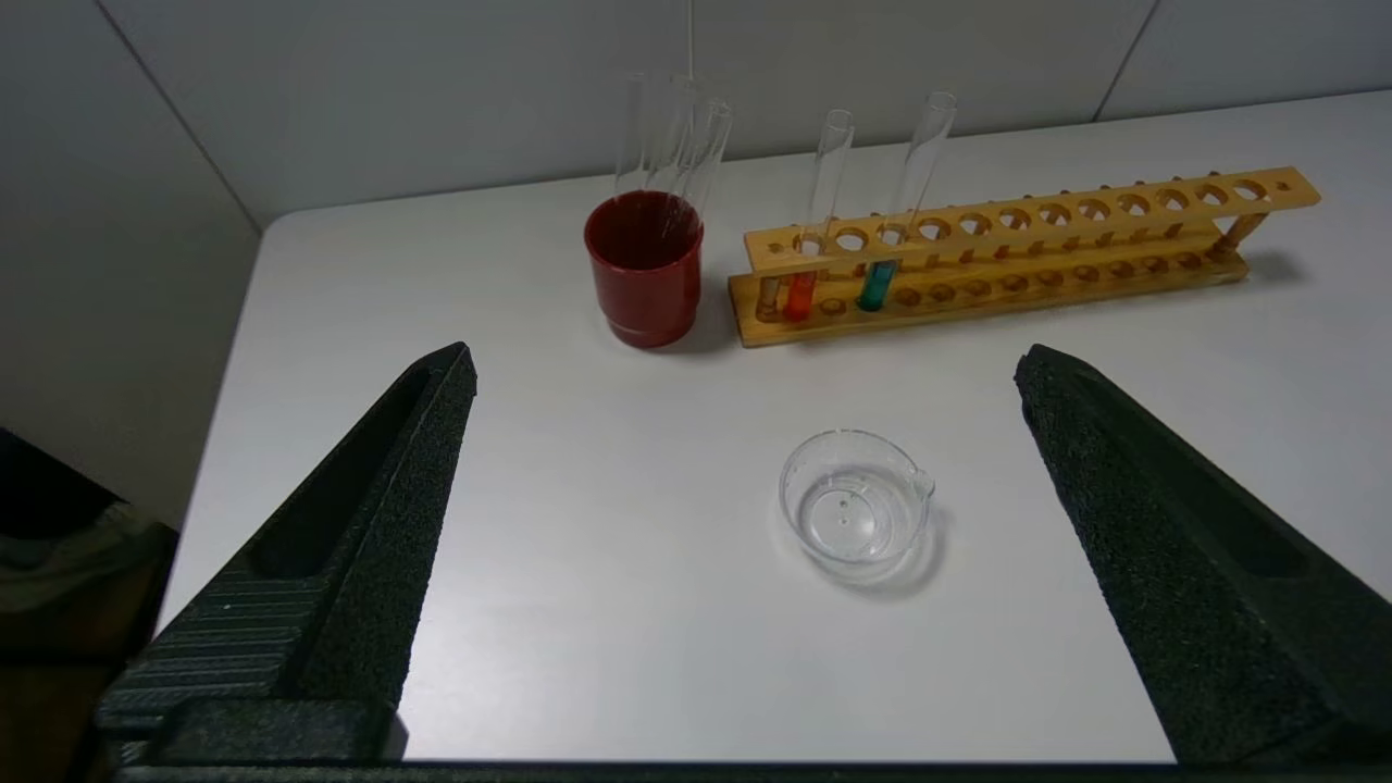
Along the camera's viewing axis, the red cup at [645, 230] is 51.4 cm out.
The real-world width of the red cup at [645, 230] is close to 7.3 cm.
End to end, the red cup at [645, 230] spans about 11.0 cm.
